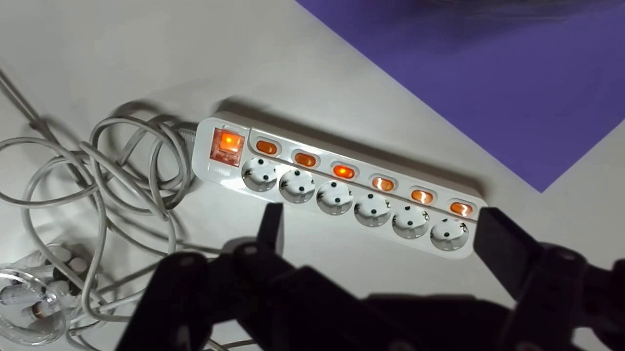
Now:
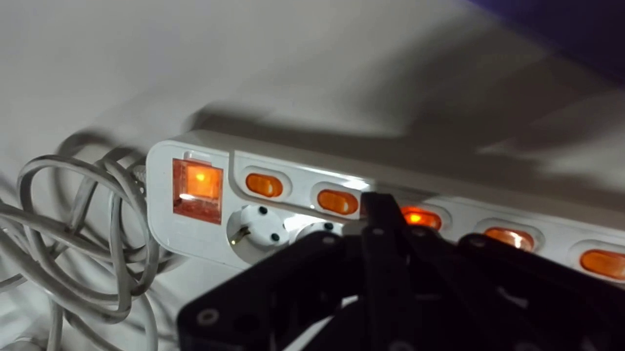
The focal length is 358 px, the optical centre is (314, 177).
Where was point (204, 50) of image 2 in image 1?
[233, 65]
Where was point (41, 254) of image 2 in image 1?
[99, 178]
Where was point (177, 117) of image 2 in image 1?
[209, 101]
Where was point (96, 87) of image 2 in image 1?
[154, 74]
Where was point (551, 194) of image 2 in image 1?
[408, 166]
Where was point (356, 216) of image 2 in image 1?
[314, 168]
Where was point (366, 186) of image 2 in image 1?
[321, 153]
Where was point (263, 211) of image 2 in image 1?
[261, 162]
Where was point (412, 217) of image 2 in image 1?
[341, 170]
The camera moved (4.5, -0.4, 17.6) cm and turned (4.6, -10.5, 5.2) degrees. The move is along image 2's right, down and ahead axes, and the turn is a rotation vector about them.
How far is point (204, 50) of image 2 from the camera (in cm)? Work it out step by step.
Match in image 1: (233, 65)
Lens distortion: small
Without the rotation = (233, 65) rotated by (-4.6, 10.5, -5.2) degrees = (293, 103)
Parallax in x = 293 - 204 = 89 px
Pixels from centre = 293 - 314 = -21 px
Depth = (focal length · move right - pixels from centre · move ahead) / parallax = (358 · 4.5 - (-21) · 17.6) / 89 = (1611 - (-369.6)) / 89 = 1980.6 / 89 = 22.3 cm
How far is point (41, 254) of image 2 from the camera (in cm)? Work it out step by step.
Match in image 1: (99, 178)
Lens distortion: small
Without the rotation = (99, 178) rotated by (-4.6, 10.5, -5.2) degrees = (181, 221)
Parallax in x = 181 - 41 = 140 px
Pixels from centre = 181 - 314 = -133 px
Depth = (focal length · move right - pixels from centre · move ahead) / parallax = (358 · 4.5 - (-133) · 17.6) / 140 = (1611 - (-2340.8)) / 140 = 3951.8 / 140 = 28.2 cm
